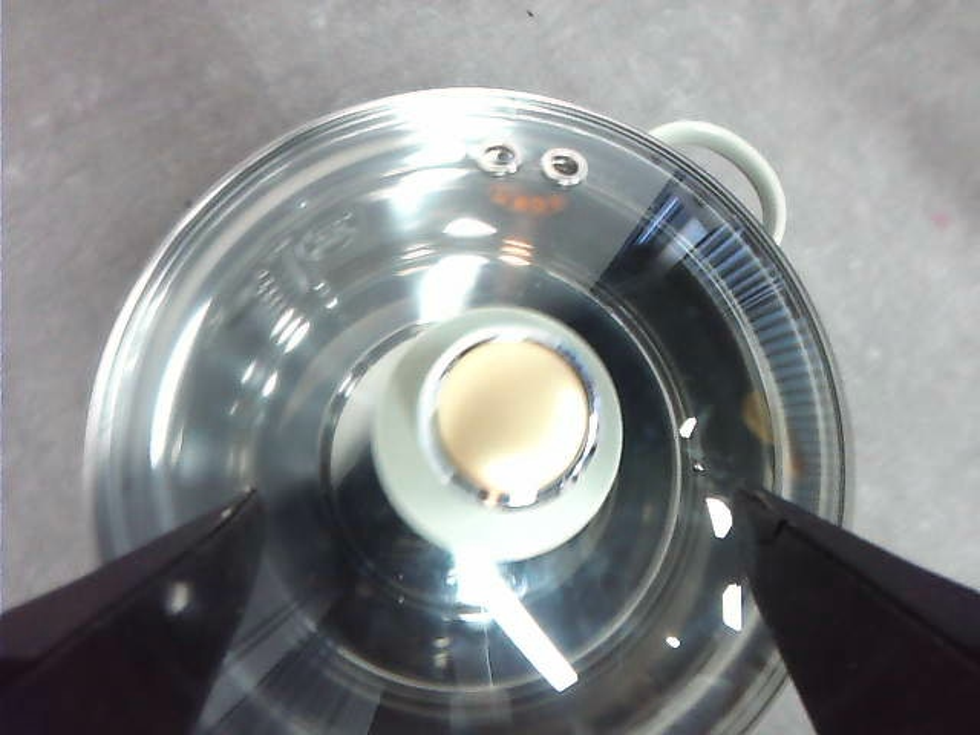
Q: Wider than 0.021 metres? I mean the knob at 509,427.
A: Yes
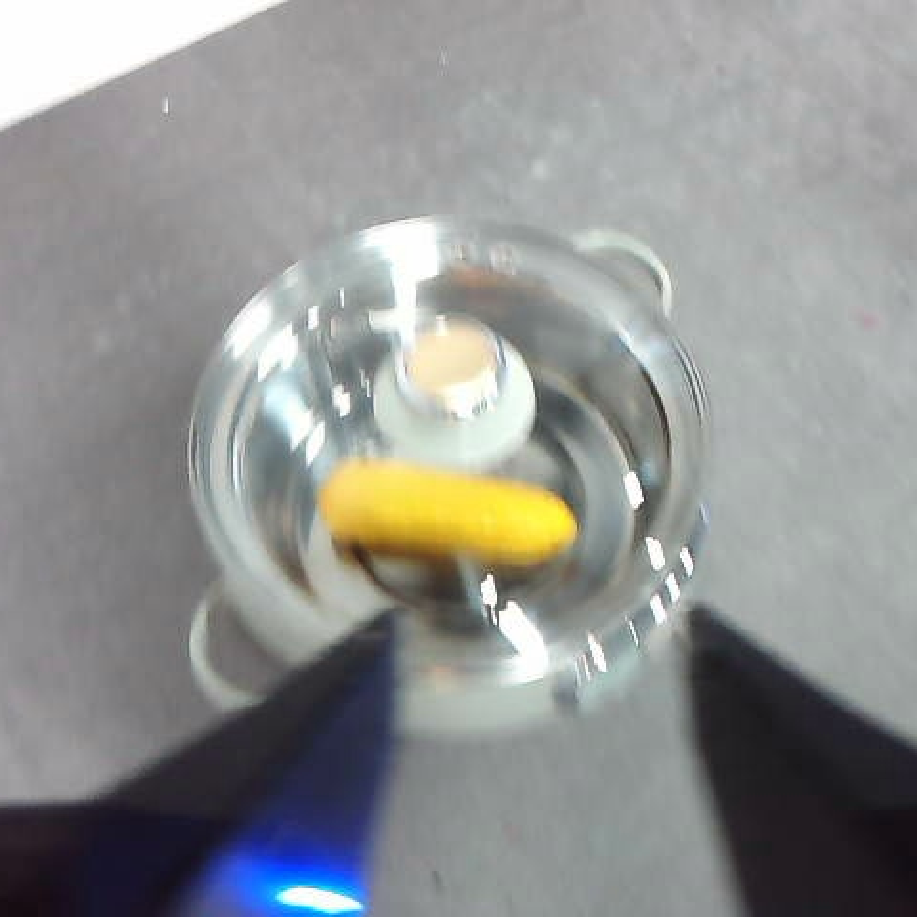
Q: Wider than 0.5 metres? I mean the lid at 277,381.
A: No
